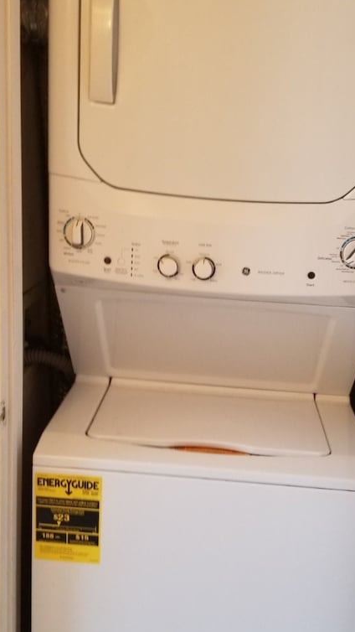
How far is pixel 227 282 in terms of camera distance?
129cm

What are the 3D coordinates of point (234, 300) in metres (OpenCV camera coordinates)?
(0.11, -0.03, 1.34)

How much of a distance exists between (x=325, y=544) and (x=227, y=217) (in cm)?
60

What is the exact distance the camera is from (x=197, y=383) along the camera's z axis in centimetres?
151

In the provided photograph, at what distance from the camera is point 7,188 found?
3.69ft

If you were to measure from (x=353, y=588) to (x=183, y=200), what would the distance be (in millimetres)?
750

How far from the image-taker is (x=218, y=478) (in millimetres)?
1214

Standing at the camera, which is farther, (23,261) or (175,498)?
(23,261)

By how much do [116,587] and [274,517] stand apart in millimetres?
314

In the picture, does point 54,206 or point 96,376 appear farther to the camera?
point 96,376

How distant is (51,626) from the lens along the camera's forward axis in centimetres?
130

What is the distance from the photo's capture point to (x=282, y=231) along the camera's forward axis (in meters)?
1.26

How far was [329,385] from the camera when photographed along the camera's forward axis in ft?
4.86

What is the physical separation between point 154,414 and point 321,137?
599 millimetres

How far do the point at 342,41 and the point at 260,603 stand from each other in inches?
38.7

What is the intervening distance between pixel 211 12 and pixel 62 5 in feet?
0.82

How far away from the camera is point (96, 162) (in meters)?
1.25

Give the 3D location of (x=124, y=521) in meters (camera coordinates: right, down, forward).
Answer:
(-0.09, 0.36, 1.24)

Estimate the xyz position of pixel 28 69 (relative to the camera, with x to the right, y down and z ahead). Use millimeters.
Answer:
(-300, -495, 1437)

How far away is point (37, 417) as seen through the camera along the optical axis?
1613 millimetres
